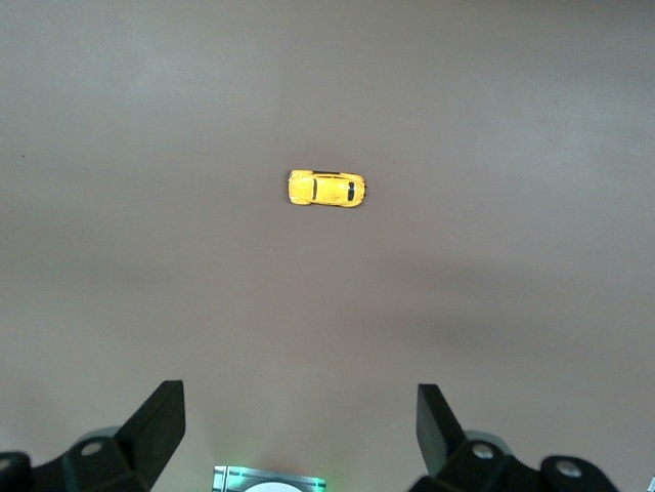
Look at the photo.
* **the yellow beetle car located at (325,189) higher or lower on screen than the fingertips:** higher
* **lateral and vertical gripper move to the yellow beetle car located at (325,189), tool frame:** right by 0.01 m, up by 0.09 m
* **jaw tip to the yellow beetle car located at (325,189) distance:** 0.40 m
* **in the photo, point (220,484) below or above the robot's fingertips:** below
